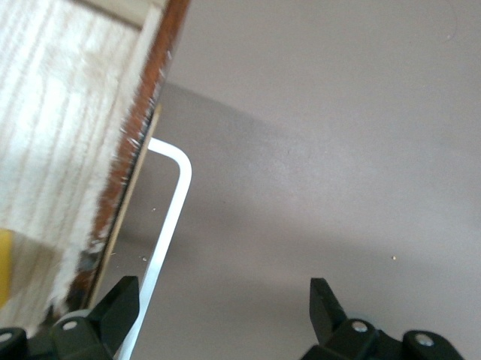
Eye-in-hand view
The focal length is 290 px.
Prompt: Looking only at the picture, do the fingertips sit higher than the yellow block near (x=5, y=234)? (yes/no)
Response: no

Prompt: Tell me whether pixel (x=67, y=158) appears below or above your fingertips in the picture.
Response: above

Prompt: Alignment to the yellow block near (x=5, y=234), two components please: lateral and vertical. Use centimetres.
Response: 14.0 cm to the left and 2.8 cm up

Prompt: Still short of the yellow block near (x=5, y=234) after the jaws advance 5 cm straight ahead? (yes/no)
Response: no

